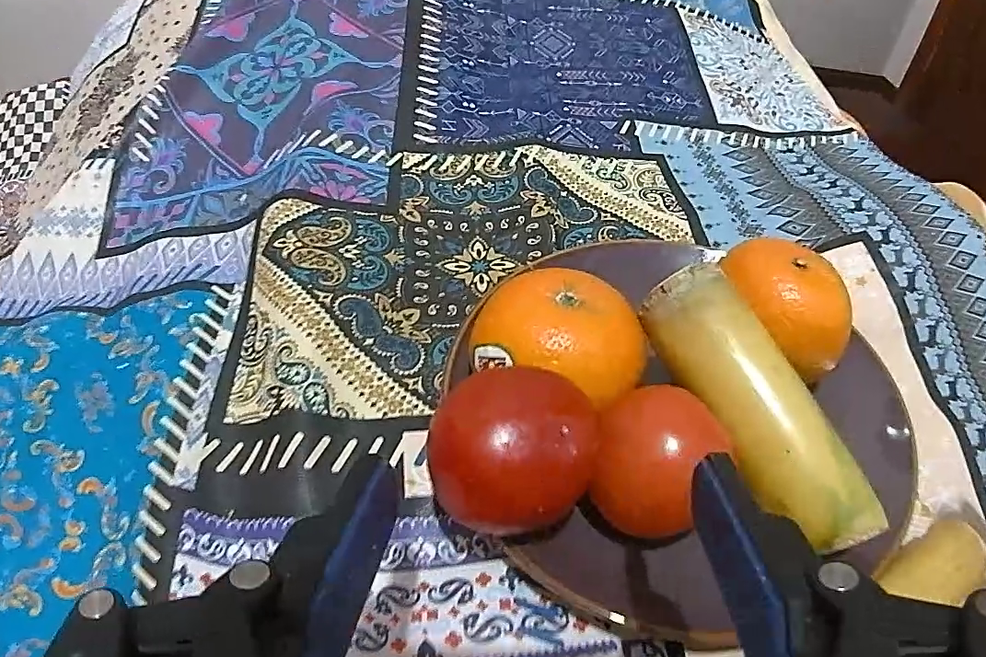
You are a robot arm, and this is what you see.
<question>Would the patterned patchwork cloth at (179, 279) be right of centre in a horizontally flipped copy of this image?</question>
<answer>Yes</answer>
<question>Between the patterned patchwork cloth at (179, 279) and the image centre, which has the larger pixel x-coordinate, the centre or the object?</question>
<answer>The centre</answer>
